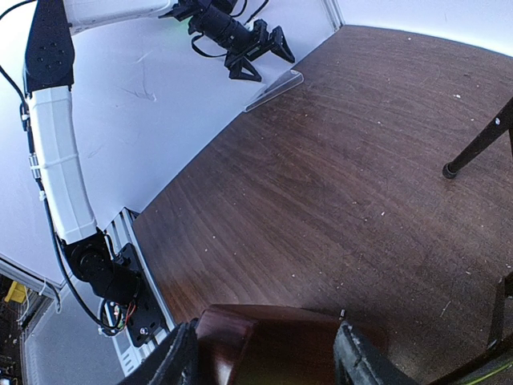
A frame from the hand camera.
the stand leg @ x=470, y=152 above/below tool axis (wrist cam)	4 cm up
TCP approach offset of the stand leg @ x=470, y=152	13 cm
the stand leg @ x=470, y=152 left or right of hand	right
